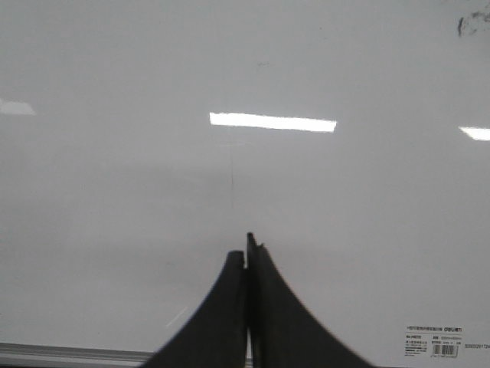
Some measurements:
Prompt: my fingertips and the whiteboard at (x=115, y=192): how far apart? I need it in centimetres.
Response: 22.0 cm.

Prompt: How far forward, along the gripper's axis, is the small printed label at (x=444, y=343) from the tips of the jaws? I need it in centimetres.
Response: 15.7 cm.

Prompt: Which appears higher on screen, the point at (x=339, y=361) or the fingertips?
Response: The fingertips.

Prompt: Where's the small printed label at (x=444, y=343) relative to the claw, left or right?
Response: Right.

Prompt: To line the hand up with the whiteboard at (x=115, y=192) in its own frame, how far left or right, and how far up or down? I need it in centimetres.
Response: Left by 10.8 cm, down by 5.1 cm.

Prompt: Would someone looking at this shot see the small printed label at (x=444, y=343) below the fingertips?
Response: Yes.

